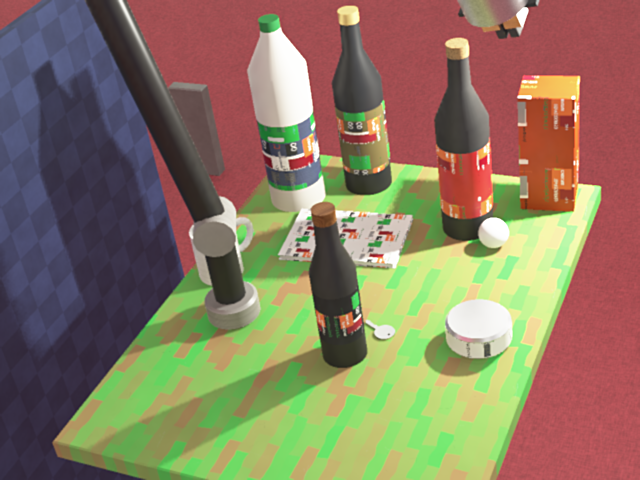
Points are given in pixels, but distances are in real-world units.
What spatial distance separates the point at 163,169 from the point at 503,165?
42.74 inches

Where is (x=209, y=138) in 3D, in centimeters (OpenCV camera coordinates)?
(-34.1, -31.3, 334.4)

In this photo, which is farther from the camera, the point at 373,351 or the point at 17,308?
the point at 17,308

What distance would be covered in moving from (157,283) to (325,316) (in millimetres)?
803

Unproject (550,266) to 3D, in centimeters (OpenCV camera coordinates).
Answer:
(32.3, 3.7, 152.1)

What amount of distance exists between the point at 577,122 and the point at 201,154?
197.0 centimetres

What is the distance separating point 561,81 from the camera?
1552 mm

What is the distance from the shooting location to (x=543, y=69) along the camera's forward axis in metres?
3.720

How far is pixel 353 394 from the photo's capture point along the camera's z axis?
1.365 m

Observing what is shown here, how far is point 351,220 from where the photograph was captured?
5.447 feet

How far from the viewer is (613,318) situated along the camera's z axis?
2.648 m

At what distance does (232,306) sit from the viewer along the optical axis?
1484mm

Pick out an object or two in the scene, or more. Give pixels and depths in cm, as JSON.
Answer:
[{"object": "can", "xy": [478, 329], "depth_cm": 138.1}, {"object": "ball", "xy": [493, 233], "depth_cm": 154.5}]

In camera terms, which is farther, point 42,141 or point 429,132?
point 429,132

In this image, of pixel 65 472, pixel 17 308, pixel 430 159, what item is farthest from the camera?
pixel 430 159

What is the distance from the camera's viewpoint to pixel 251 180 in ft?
11.094

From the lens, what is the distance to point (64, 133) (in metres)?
1.768

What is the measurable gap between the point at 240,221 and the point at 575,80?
52.4 centimetres
